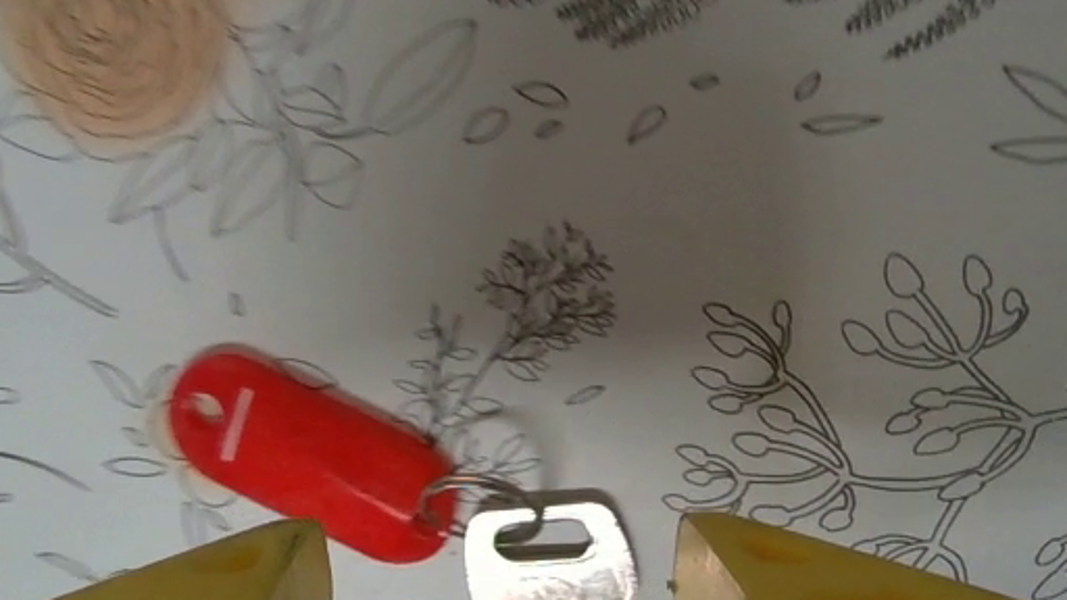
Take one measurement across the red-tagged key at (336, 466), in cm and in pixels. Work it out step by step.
True span ≈ 4.8 cm
Edge pixels: (173, 388), (448, 520)
Span in the image = √((448 − 173)² + (520 − 388)²) = 305 px
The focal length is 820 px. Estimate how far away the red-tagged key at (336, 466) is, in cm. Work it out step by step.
Depth = focal length × true span / span in the image = 820 × 4.8 / 305 = 12.9 cm
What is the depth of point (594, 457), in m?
0.117
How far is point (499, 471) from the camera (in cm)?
12.1
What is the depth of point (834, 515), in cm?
11.2
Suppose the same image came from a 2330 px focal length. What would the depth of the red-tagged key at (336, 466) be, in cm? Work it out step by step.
Depth = focal length × true span / span in the image = 2330 × 4.8 / 305 = 36.7 cm
